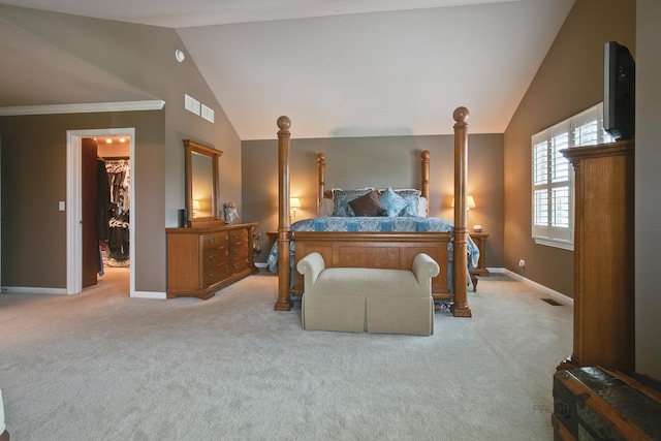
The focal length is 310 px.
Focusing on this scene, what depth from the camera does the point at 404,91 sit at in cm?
455

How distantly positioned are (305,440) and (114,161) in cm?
619

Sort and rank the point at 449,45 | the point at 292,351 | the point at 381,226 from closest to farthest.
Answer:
the point at 292,351 < the point at 381,226 < the point at 449,45

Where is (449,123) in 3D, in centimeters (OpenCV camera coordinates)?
(195, -159, 504)

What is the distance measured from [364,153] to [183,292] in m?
3.58

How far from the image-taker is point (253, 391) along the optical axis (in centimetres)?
172

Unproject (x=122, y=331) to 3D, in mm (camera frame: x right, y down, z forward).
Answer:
(-1786, 948, 2648)

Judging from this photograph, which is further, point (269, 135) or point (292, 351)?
point (269, 135)

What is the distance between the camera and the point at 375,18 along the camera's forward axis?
3.59 meters

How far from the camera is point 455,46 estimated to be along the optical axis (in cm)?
385

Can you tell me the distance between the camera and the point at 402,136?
5.35m

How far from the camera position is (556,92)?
3715 millimetres

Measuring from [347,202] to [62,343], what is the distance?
11.4 ft

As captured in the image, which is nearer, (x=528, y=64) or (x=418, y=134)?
(x=528, y=64)

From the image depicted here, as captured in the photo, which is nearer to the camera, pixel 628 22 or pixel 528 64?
pixel 628 22

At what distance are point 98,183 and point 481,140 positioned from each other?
6.07 metres

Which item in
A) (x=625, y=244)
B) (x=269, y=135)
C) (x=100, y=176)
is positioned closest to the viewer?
(x=625, y=244)

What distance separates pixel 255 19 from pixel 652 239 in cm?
388

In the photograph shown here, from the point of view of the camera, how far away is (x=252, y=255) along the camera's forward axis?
528 cm

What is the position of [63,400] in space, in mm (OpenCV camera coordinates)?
(-1435, 966, 1658)

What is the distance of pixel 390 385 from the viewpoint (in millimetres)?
1778

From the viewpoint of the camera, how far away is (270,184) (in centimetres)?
568

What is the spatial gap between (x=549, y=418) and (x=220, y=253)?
3657 mm
